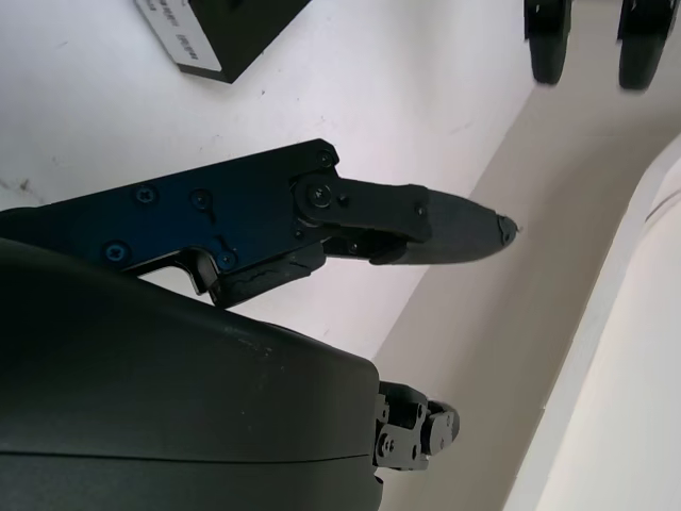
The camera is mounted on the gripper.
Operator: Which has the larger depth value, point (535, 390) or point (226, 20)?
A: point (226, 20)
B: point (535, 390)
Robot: B: point (535, 390)
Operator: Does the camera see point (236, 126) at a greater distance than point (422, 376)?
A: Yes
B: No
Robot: B: No
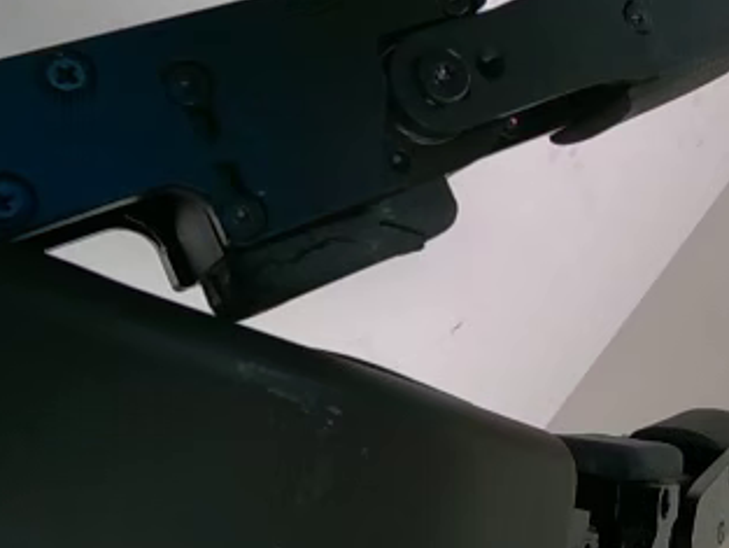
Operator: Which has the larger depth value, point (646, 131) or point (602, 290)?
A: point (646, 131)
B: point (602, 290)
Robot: B: point (602, 290)
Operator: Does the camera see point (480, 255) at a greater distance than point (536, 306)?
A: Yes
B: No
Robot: B: No
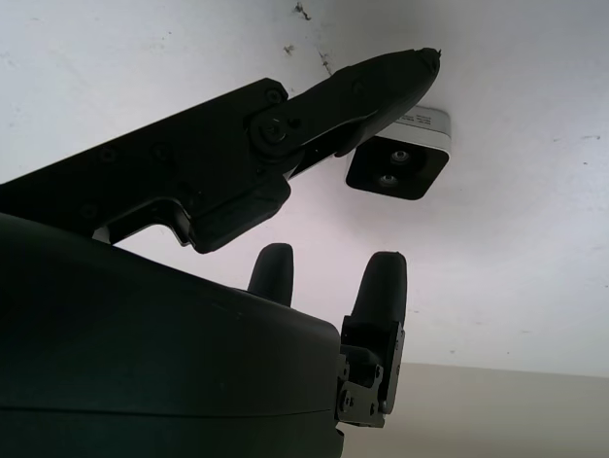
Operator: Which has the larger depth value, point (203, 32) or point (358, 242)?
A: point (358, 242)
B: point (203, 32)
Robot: A: point (358, 242)
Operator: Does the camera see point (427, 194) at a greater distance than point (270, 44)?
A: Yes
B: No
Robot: A: Yes
